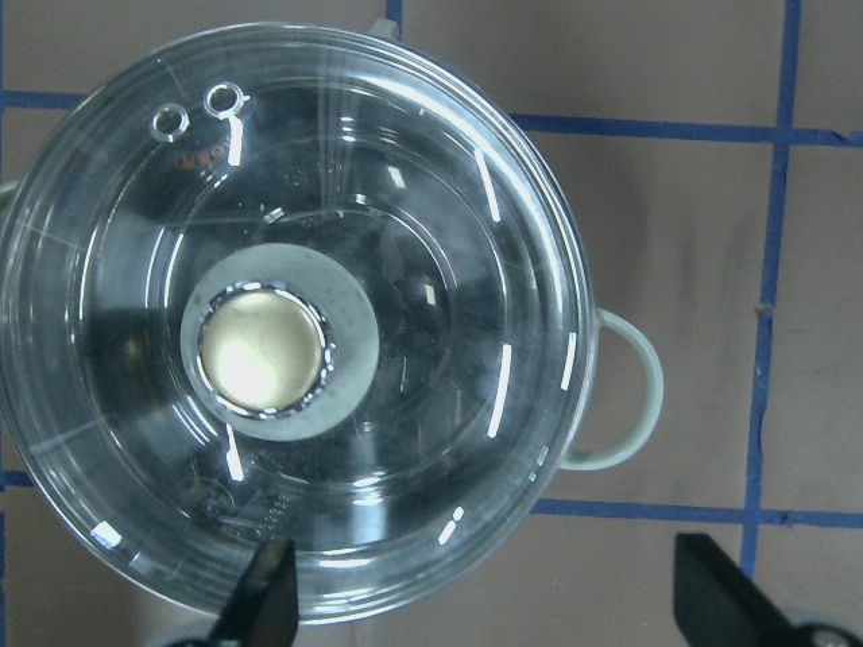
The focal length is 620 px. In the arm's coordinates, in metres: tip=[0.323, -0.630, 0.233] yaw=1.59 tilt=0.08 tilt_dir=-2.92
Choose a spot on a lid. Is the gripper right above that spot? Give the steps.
Lid: pixel (298, 316)
Spot straight below the gripper: (461, 411)
Offset right in the image ≈ -0.055 m
Offset up in the image ≈ 0.062 m
Image right, in the arm's axes = (cos(yaw), sin(yaw)) = (cos(1.59), sin(1.59)) = (-0.019, 1.000)
Image up, in the arm's axes = (-sin(yaw), cos(yaw)) = (-1.000, -0.019)
Move = offset right * image right + offset up * image up = -0.055 * (-0.019, 1.000) + 0.062 * (-1.000, -0.019) = (-0.061, -0.056) m
Target = tip + move = (0.323, -0.630) + (-0.061, -0.056) = (0.262, -0.686) m
Distance to move = sqrt((-0.061)^2 + (-0.056)^2) = 0.083 m
Lined up (within 0.02 m)? 0.083 >= 0.02, so no
